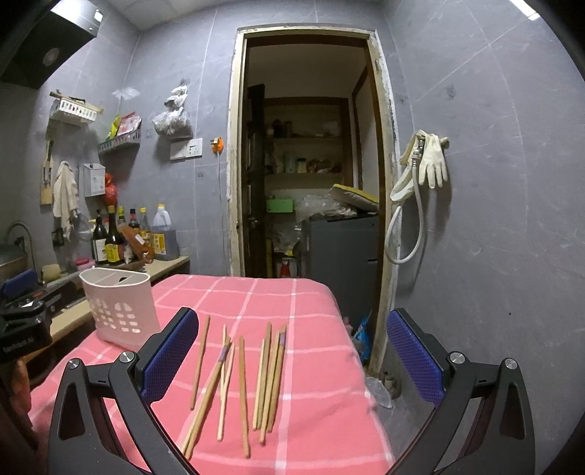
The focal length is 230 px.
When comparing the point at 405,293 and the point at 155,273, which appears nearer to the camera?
the point at 155,273

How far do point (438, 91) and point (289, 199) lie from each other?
1770 mm

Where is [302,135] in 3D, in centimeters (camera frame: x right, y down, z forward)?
(12.3, -109.2, 208.6)

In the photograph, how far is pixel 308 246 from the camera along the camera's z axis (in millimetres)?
1425

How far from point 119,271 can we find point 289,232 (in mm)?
1935

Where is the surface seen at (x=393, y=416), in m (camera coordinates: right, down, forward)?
(0.510, 0.852, 0.774)

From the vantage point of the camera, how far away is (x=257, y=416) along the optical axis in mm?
192

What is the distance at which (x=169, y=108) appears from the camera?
796mm

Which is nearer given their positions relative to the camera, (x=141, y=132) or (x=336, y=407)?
(x=336, y=407)

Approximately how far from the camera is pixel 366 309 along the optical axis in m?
1.392

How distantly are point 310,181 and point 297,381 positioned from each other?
2118mm

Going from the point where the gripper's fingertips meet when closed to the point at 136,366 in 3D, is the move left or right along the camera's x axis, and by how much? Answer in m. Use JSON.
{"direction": "left", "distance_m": 0.057}

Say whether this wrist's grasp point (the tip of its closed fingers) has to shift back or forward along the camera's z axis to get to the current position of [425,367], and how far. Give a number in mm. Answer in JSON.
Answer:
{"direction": "back", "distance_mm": 64}

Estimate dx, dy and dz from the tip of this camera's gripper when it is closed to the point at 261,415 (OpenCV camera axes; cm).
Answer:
(-3.3, 15.3, 6.4)

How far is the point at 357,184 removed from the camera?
6.634 feet

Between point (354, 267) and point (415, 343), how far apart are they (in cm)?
132.9

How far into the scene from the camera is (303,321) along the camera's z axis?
16.28 inches

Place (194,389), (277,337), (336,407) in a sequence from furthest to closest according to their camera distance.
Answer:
(277,337)
(194,389)
(336,407)

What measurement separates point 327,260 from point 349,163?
1189 millimetres

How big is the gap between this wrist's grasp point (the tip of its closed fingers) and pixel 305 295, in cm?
39.8

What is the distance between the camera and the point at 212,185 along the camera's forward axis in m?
0.934

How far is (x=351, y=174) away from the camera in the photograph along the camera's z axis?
6.736ft

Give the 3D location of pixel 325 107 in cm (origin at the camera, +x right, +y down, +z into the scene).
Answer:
(37.4, -143.4, 203.6)

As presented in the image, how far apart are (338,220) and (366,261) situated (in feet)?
1.050

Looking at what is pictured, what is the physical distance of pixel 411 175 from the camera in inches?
30.03

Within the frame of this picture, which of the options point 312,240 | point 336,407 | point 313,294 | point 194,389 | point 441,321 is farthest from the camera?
point 312,240

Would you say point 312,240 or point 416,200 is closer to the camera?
point 416,200
